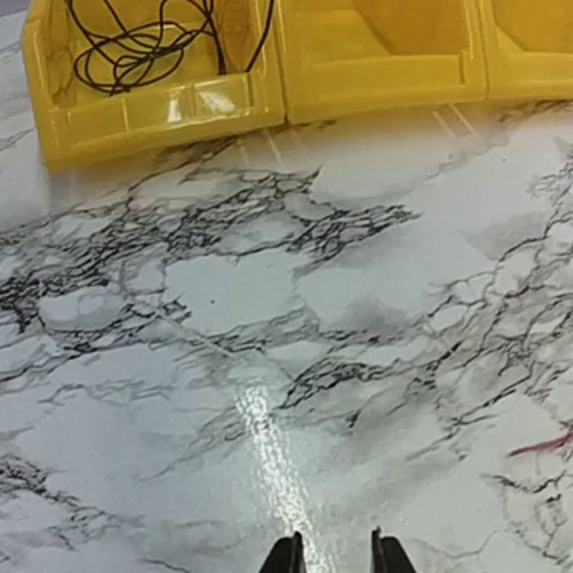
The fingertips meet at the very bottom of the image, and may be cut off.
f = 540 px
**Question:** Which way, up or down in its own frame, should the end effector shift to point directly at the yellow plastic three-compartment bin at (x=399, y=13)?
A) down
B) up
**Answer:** B

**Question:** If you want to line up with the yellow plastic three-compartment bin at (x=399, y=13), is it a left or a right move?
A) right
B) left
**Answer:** A

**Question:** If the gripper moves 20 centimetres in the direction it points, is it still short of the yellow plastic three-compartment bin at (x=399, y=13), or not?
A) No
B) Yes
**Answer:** B

